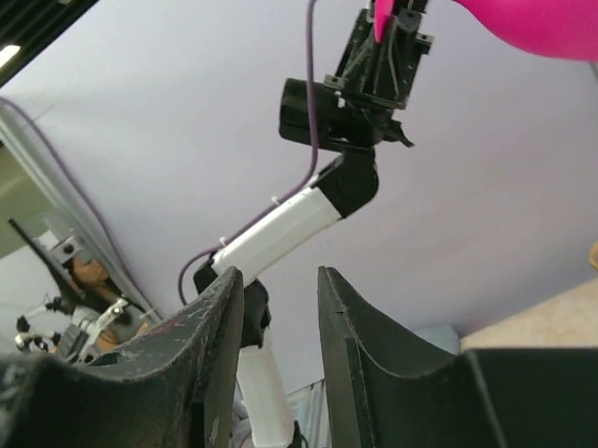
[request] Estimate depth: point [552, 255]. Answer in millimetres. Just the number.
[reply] 844
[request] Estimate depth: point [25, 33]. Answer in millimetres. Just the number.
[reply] 3017
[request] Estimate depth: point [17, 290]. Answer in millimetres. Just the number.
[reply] 3324
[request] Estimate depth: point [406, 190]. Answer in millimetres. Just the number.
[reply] 841
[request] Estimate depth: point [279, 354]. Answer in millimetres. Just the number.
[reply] 1028
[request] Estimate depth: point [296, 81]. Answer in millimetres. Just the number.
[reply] 484
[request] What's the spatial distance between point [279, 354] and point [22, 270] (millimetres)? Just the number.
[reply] 3064
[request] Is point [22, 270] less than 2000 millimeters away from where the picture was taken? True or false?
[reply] False
